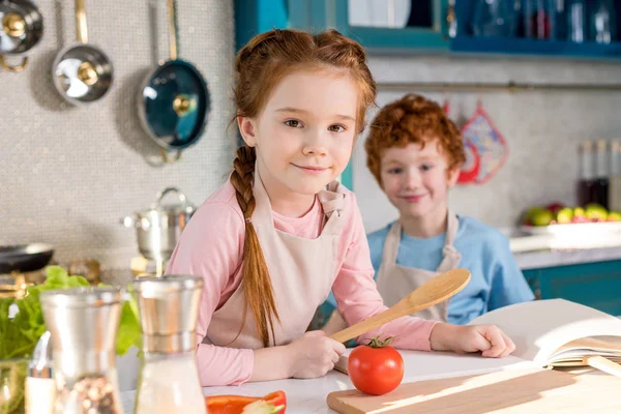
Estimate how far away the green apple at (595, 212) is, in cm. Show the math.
Edges: (584, 212), (608, 212)
Real size ~ 9.9 cm
Size in the image = 608 - 584 = 24 px
Focal length ~ 810 px
Distance = focal length * real size / size in the image = 810 * 9.9 / 24 = 334.1 cm
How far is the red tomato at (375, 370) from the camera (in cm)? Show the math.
Edges: (347, 367), (404, 367)
Real size ~ 7.1 cm
Size in the image = 404 - 347 = 57 px
Distance = focal length * real size / size in the image = 810 * 7.1 / 57 = 100.9 cm
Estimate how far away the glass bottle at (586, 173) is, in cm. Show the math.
Edges: (585, 140), (585, 205)
Real size ~ 30.1 cm
Size in the image = 205 - 140 = 65 px
Distance = focal length * real size / size in the image = 810 * 30.1 / 65 = 375.1 cm
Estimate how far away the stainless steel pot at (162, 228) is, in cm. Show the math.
Edges: (137, 246), (195, 206)
Real size ~ 20.6 cm
Size in the image = sqrt((195 - 137)**2 + (246 - 206)**2) = 70 px
Distance = focal length * real size / size in the image = 810 * 20.6 / 70 = 238.4 cm
